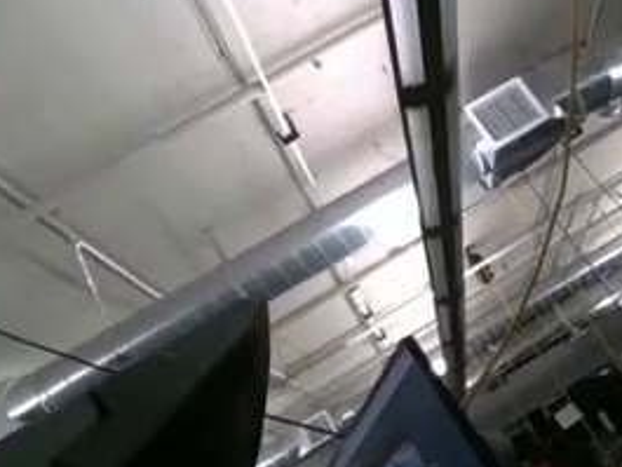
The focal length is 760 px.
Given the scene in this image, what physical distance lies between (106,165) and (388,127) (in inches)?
55.87

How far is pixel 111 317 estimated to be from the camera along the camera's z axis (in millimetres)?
4236

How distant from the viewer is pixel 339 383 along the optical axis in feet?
19.72

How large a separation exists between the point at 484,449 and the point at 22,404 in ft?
10.49

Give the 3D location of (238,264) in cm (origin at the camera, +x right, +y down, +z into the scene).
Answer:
(-33.0, 13.8, 362.2)

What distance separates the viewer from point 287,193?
398.2 centimetres

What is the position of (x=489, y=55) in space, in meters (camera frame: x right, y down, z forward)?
(0.890, -0.888, 3.697)

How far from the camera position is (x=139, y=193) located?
3463mm

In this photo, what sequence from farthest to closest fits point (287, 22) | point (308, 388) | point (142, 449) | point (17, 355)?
point (308, 388)
point (17, 355)
point (287, 22)
point (142, 449)

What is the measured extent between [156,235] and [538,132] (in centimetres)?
190.4

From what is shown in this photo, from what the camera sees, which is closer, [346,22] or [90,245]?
[346,22]

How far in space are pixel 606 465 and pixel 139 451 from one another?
224.66 inches

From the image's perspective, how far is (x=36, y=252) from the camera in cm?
348.7

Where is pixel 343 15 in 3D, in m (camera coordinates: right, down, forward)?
(0.136, -0.880, 3.036)

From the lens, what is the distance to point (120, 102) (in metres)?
2.94

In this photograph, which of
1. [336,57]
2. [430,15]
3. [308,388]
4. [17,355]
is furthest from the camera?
[308,388]

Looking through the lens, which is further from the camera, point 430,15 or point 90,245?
point 90,245

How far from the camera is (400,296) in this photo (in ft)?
17.80

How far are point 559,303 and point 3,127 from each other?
14.021 feet

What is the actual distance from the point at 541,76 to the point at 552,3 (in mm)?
363

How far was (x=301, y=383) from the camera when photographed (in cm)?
571.6

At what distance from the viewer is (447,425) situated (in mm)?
1046

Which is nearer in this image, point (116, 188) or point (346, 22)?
point (346, 22)
